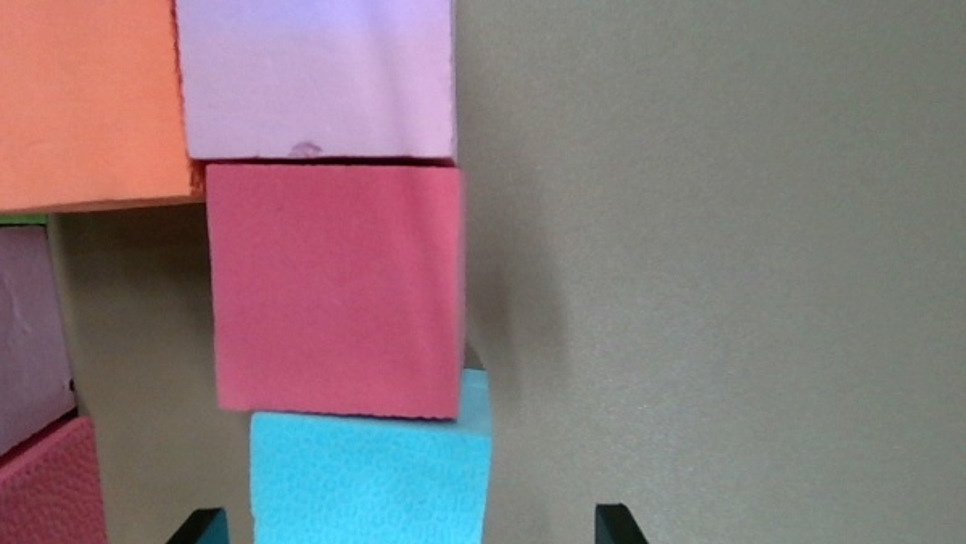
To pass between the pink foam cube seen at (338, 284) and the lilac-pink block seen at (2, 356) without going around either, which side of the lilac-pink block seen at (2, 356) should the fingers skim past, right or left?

Right

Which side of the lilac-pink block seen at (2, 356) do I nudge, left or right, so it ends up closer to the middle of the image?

Left

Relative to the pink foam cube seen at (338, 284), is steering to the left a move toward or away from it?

Toward

